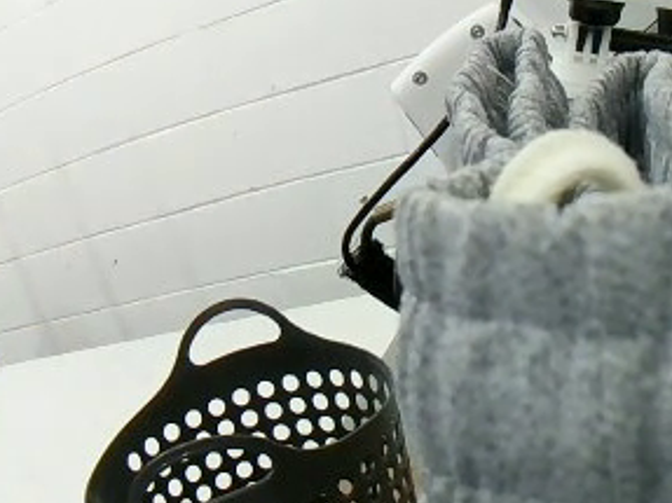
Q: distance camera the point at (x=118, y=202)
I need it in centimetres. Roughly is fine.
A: 202 cm
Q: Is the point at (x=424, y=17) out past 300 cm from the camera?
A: no
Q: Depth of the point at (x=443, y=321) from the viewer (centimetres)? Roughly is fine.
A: 8 cm
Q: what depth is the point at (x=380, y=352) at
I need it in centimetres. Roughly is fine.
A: 115 cm
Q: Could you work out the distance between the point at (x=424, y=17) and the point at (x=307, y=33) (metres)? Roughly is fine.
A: 0.25 m
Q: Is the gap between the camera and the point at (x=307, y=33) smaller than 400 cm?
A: yes
